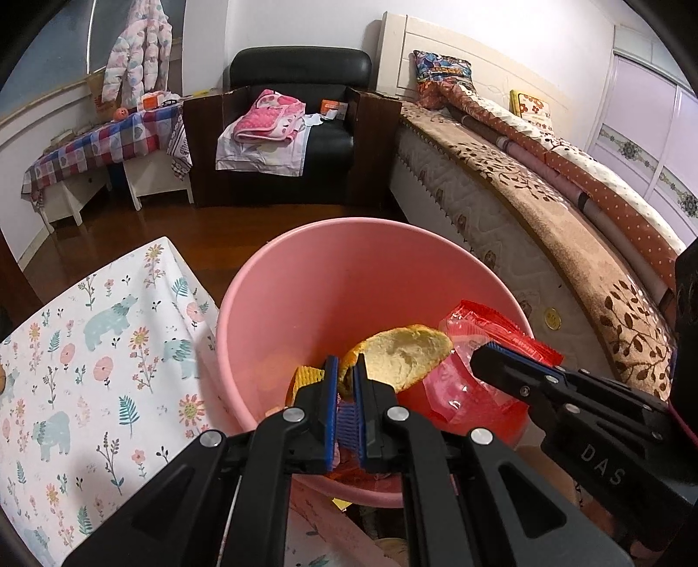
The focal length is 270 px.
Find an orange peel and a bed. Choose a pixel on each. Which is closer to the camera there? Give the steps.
Orange peel: pixel (402, 353), depth: about 13.8 cm
Bed: pixel (545, 226), depth: about 39.0 cm
Compare the depths: 13.8 < 39.0
Closer to the camera: orange peel
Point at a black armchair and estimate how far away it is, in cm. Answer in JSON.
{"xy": [329, 151], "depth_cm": 96.9}
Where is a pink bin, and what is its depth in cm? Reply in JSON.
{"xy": [306, 283], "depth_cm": 24.2}
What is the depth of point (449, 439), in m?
0.070
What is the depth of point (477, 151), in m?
0.641
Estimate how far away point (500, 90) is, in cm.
118.8
